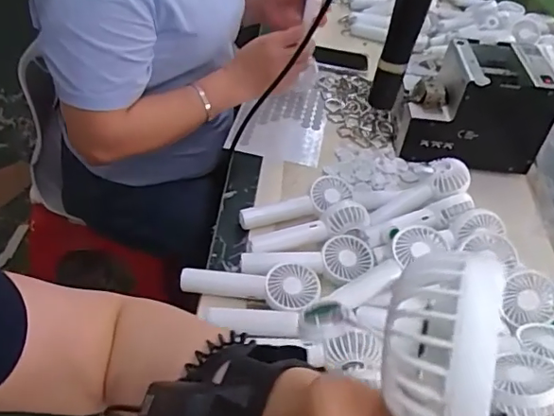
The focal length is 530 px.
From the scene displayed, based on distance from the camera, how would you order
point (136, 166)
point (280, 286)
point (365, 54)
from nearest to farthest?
point (280, 286), point (136, 166), point (365, 54)

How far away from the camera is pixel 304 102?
0.879 meters

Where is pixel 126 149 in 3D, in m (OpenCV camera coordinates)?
(-0.198, -0.076, 0.676)

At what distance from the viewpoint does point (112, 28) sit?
0.596 m

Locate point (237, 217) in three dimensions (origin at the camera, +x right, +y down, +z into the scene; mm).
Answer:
(-49, 12, 656)

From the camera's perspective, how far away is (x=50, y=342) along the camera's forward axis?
323 mm

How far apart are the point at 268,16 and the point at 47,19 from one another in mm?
378

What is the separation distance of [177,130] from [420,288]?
56.1 cm

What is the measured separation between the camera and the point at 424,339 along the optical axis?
0.179m

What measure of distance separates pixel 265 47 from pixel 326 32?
42.9 cm

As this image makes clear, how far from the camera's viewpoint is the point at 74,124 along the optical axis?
651mm

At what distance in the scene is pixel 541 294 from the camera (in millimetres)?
543

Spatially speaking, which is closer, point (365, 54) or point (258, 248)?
point (258, 248)

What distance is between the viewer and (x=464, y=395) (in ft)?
0.506

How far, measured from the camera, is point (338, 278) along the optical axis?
0.585 m

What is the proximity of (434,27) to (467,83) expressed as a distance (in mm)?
421

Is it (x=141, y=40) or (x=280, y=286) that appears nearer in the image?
(x=280, y=286)

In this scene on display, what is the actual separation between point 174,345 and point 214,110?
45.1 centimetres

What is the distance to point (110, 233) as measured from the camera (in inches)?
35.90

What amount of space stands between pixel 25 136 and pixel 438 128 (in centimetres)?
148.5

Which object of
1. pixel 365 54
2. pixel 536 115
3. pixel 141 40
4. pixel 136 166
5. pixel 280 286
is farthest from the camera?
pixel 365 54

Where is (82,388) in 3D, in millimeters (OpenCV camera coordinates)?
(-127, 117, 343)
